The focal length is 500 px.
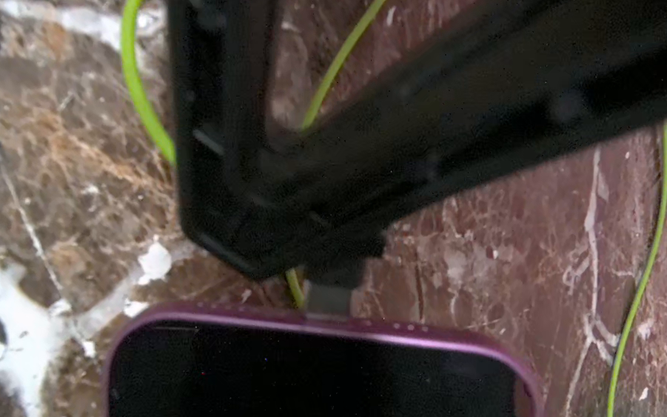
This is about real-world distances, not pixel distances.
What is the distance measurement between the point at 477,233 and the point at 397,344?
0.114 metres

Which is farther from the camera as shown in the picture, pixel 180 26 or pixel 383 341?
pixel 383 341

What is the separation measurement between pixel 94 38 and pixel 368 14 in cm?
7.5

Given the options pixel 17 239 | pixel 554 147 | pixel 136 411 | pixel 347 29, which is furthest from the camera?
pixel 347 29

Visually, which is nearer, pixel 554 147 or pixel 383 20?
pixel 554 147

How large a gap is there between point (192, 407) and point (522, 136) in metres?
0.061

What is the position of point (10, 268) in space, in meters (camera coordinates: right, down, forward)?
(-0.069, 0.012, 0.099)

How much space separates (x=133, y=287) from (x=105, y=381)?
39 mm

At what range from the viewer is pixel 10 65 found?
0.103 meters

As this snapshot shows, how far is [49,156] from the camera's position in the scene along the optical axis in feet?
0.347

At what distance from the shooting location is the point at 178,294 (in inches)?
4.71

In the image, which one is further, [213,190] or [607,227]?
[607,227]

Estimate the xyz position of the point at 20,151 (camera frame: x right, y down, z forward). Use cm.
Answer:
(-6.6, -1.1, 10.2)

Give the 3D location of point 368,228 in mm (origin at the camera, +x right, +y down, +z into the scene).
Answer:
(4, 3, 62)

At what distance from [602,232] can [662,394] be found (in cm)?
10.1

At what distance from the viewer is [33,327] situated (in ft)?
0.330

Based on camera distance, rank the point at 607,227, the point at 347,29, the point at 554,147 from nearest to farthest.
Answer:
1. the point at 554,147
2. the point at 347,29
3. the point at 607,227

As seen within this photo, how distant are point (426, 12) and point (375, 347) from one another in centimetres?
12.6

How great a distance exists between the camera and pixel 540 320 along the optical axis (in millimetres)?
205

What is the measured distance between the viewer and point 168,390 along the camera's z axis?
7.7cm

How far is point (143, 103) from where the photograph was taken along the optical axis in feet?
0.387

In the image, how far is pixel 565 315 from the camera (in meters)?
0.214

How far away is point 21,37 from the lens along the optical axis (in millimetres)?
105
